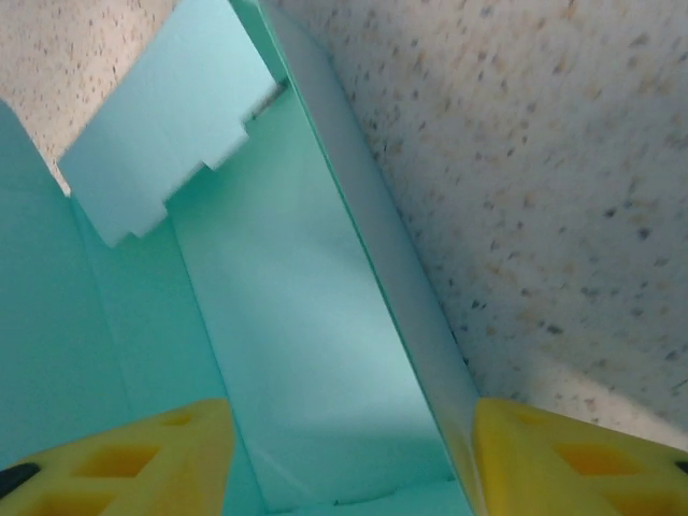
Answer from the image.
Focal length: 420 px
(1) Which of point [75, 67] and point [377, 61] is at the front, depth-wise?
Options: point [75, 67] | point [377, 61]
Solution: point [377, 61]
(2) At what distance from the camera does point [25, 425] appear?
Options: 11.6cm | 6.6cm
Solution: 11.6cm
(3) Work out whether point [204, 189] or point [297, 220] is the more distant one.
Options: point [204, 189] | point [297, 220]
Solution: point [204, 189]
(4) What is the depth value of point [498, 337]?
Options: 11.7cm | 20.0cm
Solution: 11.7cm
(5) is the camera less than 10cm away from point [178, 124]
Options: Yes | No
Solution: No
